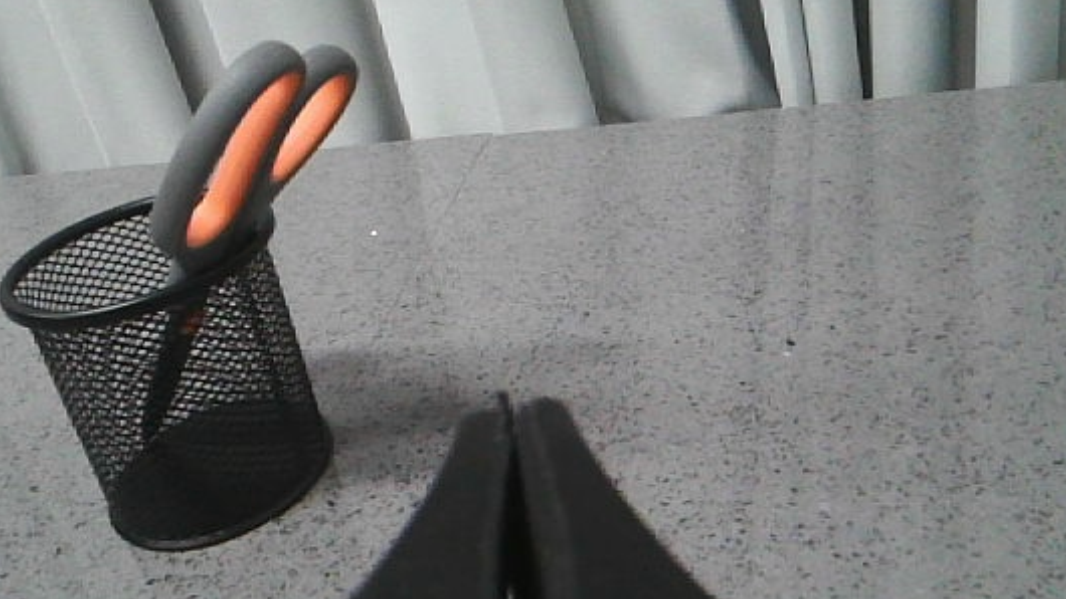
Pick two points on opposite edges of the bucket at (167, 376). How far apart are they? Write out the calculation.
Physical span ≈ 12.5 cm
Opposite edges: (111, 210), (267, 521)
Span in the image = √((267 - 111)² + (521 - 210)²) = 348 px
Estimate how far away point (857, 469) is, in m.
0.315
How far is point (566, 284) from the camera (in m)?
0.454
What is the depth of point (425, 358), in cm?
41.8
